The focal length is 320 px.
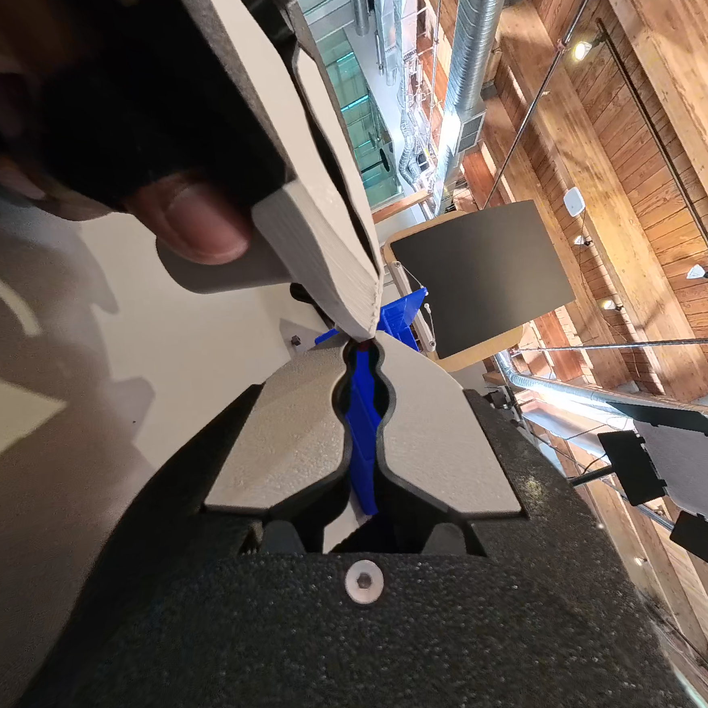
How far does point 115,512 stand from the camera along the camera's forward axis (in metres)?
0.11

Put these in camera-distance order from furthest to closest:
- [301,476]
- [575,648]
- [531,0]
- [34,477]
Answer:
[531,0] > [34,477] > [301,476] > [575,648]

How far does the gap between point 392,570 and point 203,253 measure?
0.266 ft

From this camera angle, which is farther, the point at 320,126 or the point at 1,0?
the point at 320,126

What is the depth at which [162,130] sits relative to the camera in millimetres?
70

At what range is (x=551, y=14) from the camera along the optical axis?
309.3 centimetres

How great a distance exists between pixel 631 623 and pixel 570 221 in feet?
16.93

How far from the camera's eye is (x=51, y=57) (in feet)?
0.21

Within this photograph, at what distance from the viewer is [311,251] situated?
0.279 ft

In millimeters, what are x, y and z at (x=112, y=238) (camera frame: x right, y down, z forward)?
(-121, -58, 168)

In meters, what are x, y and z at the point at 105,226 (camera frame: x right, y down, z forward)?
(-0.124, -0.064, 0.167)

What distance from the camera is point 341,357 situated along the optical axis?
0.11 metres

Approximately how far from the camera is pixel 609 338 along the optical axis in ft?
13.70

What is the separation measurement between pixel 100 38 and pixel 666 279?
4313 millimetres

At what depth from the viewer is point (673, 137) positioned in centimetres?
245.9

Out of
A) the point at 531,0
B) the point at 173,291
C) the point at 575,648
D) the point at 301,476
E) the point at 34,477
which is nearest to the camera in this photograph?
the point at 575,648

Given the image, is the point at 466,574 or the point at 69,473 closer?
the point at 466,574

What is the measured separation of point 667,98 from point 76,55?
3277 mm

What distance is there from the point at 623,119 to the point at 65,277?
4.18 m

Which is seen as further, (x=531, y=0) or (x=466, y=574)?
(x=531, y=0)

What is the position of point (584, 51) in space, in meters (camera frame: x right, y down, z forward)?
(1.906, -2.502, 2.634)

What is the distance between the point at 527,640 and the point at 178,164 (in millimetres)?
107

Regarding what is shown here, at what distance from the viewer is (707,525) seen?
0.61 meters
